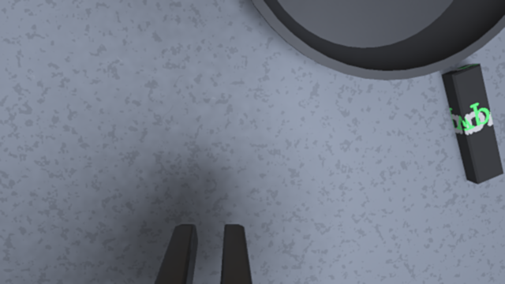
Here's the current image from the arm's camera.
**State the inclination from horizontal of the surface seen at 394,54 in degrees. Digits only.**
60

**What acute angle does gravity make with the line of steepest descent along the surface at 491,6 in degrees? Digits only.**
21

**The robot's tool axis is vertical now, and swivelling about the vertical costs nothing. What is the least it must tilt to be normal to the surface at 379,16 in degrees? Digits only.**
0

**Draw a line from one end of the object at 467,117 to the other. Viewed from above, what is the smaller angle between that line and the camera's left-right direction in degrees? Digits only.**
69

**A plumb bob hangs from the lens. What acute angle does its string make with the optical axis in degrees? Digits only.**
13

